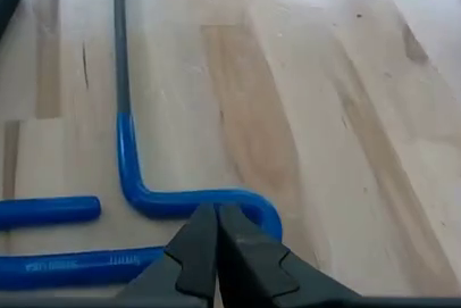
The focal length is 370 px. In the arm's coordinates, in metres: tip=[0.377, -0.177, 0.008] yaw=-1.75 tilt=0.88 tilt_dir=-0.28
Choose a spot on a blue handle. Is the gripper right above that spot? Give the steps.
Blue handle: at (256, 202)
Spot straight below the gripper: (207, 240)
Offset right in the picture ≈ 0.016 m
Offset up in the picture ≈ 0.013 m
Picture right, in the arm's axes = (cos(yaw), sin(yaw)) = (cos(-1.75), sin(-1.75)) = (-0.178, -0.984)
Picture up, in the arm's axes = (-sin(yaw), cos(yaw)) = (0.984, -0.178)
Move = offset right * picture right + offset up * picture up = 0.016 * (-0.178, -0.984) + 0.013 * (0.984, -0.178) = (0.010, -0.018) m
New position = tip + move = (0.377, -0.177) + (0.010, -0.018) = (0.387, -0.195) m
Length of the move = sqrt(0.010^2 + (-0.018)^2) = 0.021 m
Lined up (within 0.02 m)? 0.021 >= 0.02, so no
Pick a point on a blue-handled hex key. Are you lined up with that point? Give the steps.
Blue-handled hex key: at (36, 272)
Spot straight below the gripper: (207, 240)
Offset right in the picture ≈ -0.052 m
Offset up in the picture ≈ -0.014 m
Picture right, in the arm's axes = (cos(yaw), sin(yaw)) = (cos(-1.75), sin(-1.75)) = (-0.178, -0.984)
Picture up, in the arm's axes = (-sin(yaw), cos(yaw)) = (0.984, -0.178)
Move = offset right * picture right + offset up * picture up = -0.052 * (-0.178, -0.984) + (-0.014) * (0.984, -0.178) = (-0.005, 0.054) m
New position = tip + move = (0.377, -0.177) + (-0.005, 0.054) = (0.372, -0.123) m
Length of the move = sqrt((-0.005)^2 + 0.054^2) = 0.054 m
Lined up (within 0.02 m)? 0.054 >= 0.02, so no
